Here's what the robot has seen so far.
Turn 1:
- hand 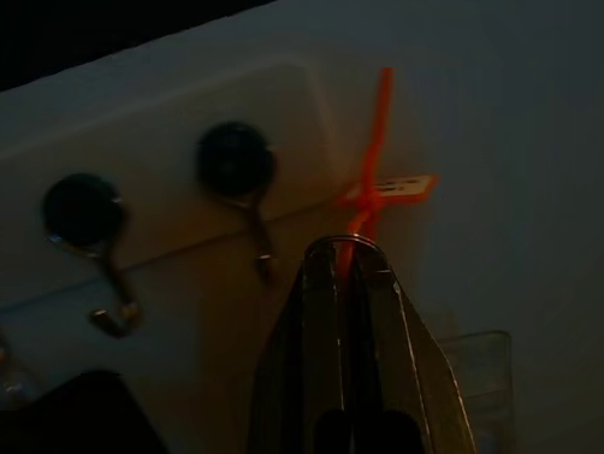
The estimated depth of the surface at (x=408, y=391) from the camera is 6.9 centimetres.
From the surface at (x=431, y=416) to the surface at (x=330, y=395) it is 1.4 centimetres.
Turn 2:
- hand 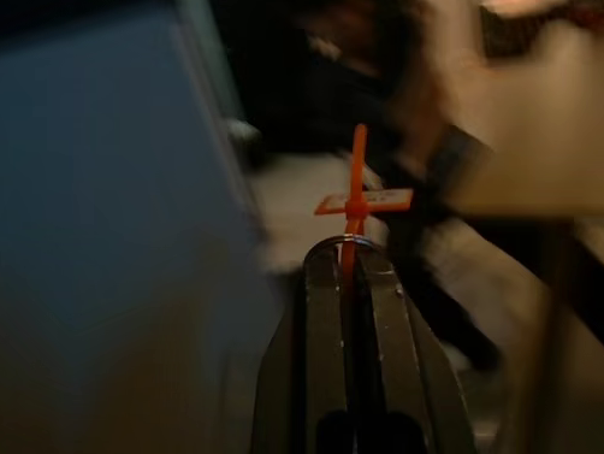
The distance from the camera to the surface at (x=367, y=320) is 8.0 centimetres.
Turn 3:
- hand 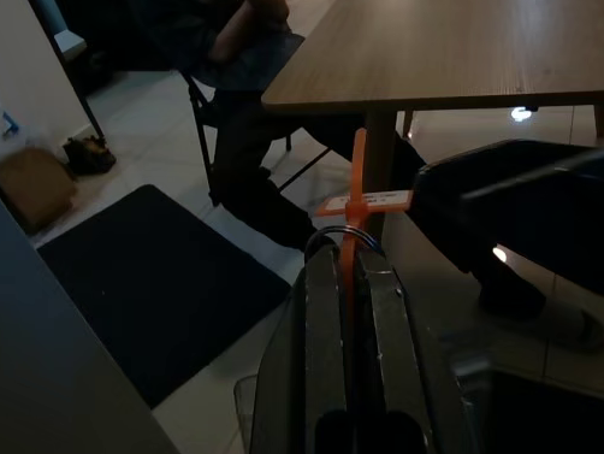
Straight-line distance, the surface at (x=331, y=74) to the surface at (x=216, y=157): 44.1 centimetres.
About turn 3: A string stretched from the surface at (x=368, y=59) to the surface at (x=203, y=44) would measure 72.3 centimetres.
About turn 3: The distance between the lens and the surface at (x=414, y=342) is 7.7 centimetres.
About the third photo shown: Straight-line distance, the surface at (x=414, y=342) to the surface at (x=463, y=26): 76.4 centimetres.
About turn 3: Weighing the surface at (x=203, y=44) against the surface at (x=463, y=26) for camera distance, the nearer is the surface at (x=463, y=26).
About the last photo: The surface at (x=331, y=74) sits 69.7 centimetres from the camera.
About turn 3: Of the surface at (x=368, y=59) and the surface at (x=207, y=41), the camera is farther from the surface at (x=207, y=41).
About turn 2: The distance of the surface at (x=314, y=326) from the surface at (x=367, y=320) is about 0.9 centimetres.
